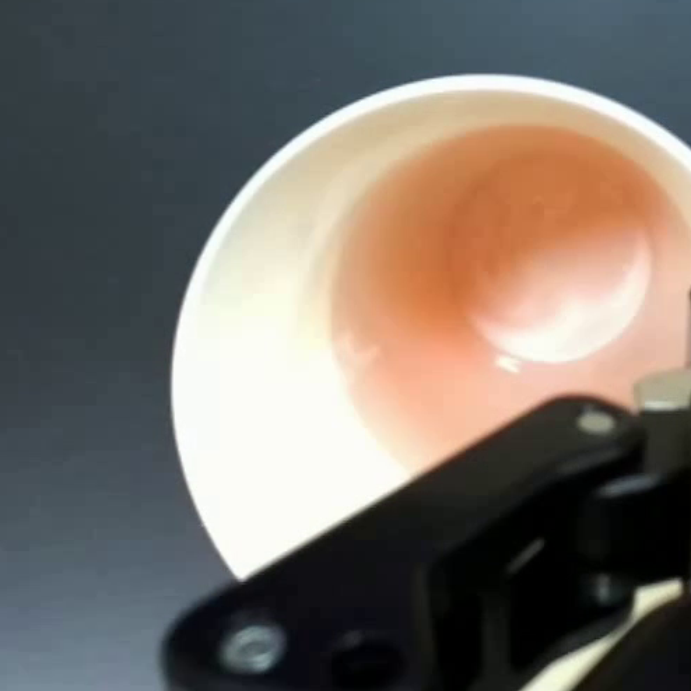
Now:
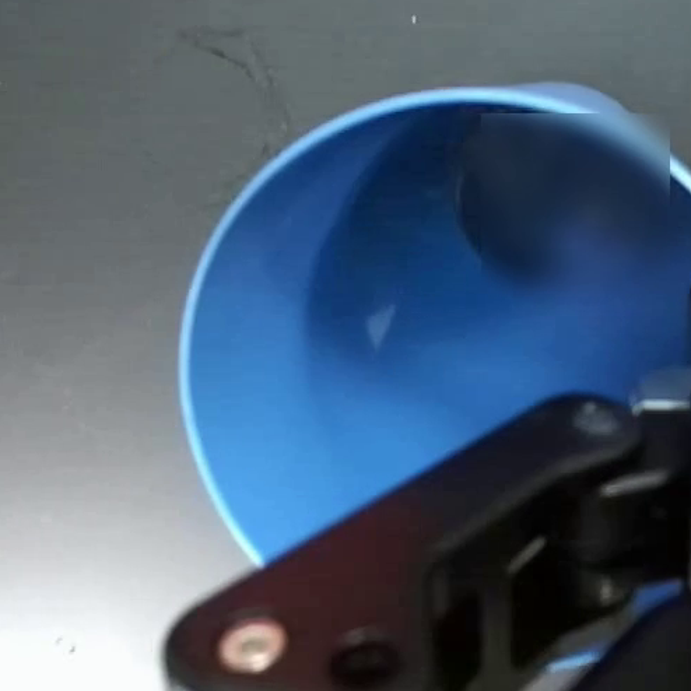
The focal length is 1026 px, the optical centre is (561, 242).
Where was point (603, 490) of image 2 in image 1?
on the gripper
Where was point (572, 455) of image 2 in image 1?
on the gripper
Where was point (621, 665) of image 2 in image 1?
on the gripper
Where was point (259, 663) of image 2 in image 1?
on the gripper
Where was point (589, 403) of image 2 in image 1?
on the gripper
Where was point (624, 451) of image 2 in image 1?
on the gripper
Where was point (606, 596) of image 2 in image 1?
on the gripper
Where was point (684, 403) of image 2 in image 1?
on the gripper
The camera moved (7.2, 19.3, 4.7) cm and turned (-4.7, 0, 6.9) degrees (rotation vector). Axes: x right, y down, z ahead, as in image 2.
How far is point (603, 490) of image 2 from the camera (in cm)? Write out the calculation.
In image 1: it moves with the camera, so can't triangulate
Depth ≈ 11.7 cm
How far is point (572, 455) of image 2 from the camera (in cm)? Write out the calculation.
In image 1: it moves with the camera, so can't triangulate
Depth ≈ 11.4 cm
